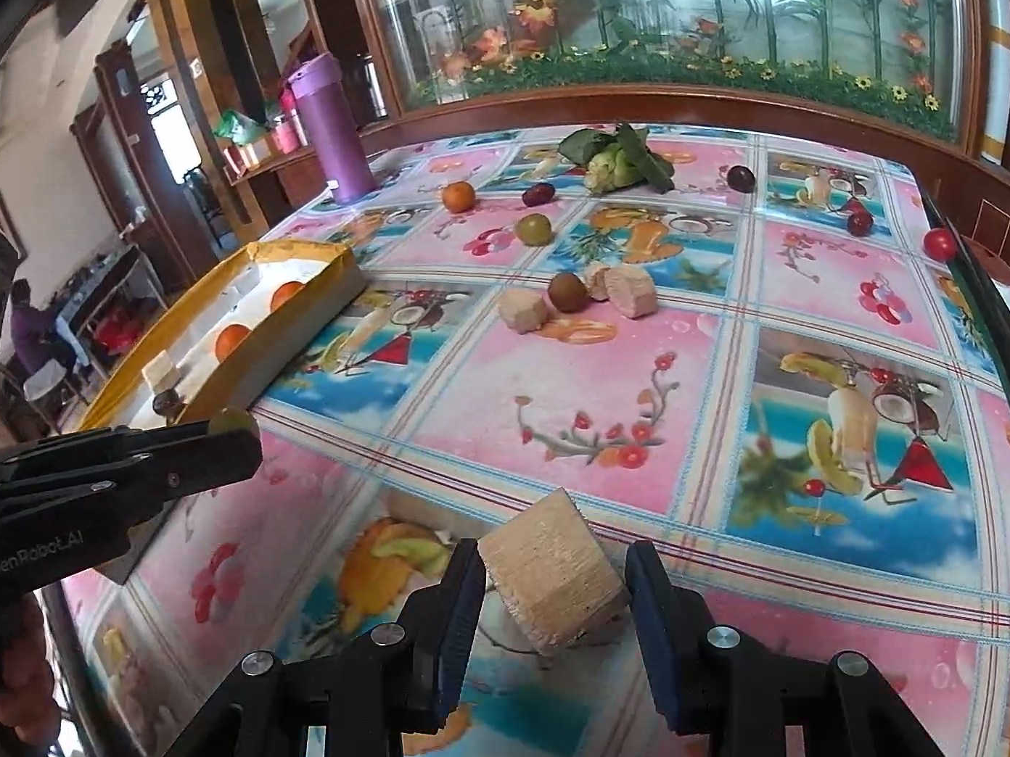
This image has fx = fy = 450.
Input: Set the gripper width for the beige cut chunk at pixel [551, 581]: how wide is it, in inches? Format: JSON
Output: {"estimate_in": 1.1}
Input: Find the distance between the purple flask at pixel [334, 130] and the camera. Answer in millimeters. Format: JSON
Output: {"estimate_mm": 423}
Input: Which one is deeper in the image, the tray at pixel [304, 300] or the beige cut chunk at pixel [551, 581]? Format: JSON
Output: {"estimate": "tray"}
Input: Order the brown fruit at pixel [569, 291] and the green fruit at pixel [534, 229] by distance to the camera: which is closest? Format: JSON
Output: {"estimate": "brown fruit"}
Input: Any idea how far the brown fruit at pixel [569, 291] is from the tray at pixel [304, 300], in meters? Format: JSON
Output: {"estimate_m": 0.177}
